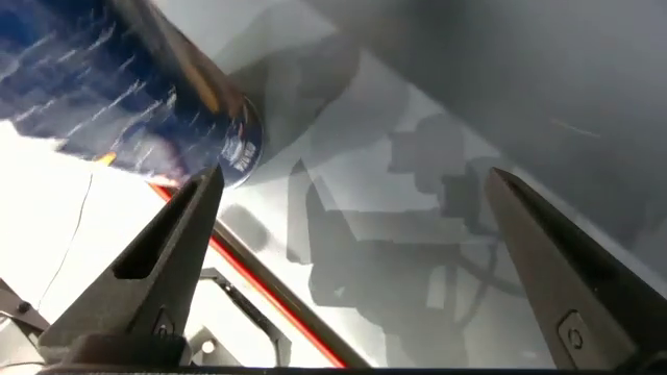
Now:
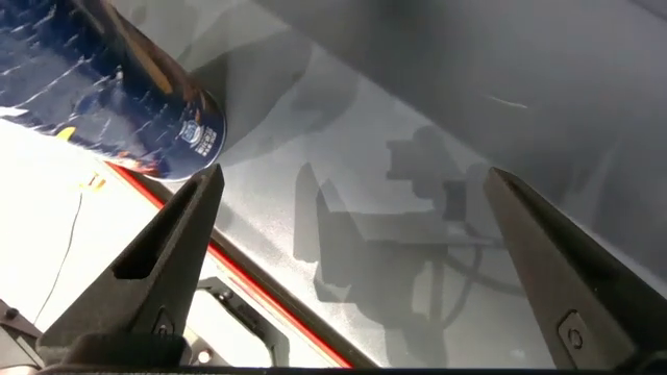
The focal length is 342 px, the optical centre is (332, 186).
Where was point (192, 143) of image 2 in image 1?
[232, 160]
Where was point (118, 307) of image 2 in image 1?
on the gripper
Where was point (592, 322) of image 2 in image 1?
on the gripper
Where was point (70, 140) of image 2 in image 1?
[111, 164]
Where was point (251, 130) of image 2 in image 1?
[292, 143]
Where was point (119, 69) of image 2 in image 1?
[172, 92]
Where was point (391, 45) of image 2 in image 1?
[447, 56]
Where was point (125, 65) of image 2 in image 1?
[180, 85]
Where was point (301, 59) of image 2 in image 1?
[348, 67]
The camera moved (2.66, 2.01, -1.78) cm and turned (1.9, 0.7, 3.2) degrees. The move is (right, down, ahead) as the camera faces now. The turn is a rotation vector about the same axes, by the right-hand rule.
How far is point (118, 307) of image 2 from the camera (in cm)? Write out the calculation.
Match in image 1: it moves with the camera, so can't triangulate
Depth by eye ≈ 6.8 cm
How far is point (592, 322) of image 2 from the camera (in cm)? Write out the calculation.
Match in image 1: it moves with the camera, so can't triangulate
Depth by eye ≈ 7.2 cm
